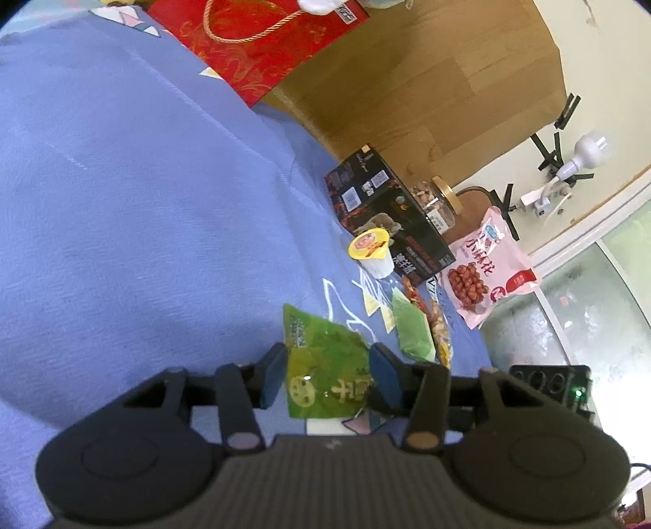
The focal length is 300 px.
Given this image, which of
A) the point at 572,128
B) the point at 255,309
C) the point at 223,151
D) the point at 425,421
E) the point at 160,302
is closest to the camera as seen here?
the point at 425,421

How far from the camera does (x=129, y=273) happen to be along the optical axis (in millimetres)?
108

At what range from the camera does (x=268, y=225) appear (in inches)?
8.50

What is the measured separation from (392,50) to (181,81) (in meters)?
0.360

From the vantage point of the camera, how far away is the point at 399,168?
57.6 centimetres

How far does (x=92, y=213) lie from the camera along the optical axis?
10.1 cm

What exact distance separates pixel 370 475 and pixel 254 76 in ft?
1.296

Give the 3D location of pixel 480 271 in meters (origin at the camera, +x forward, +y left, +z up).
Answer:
(0.653, -0.347, 0.019)

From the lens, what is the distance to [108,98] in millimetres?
129

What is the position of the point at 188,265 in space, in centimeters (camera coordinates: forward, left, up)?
(13.9, 7.1, 0.7)

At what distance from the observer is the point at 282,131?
0.365 metres

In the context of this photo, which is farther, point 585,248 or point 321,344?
point 585,248

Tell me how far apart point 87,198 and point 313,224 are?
20.2cm

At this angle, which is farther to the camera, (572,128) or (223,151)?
(572,128)

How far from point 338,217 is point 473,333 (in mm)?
532

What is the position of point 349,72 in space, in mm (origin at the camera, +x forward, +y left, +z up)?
(419, -27, 344)

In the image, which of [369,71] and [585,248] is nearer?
[369,71]

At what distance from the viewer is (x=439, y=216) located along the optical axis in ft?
1.803

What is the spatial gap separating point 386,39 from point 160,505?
0.563m

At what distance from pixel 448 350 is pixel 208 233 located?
13.44 inches

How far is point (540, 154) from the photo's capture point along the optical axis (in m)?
0.556

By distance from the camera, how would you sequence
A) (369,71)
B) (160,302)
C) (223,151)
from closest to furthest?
(160,302), (223,151), (369,71)

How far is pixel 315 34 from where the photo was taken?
0.273 meters
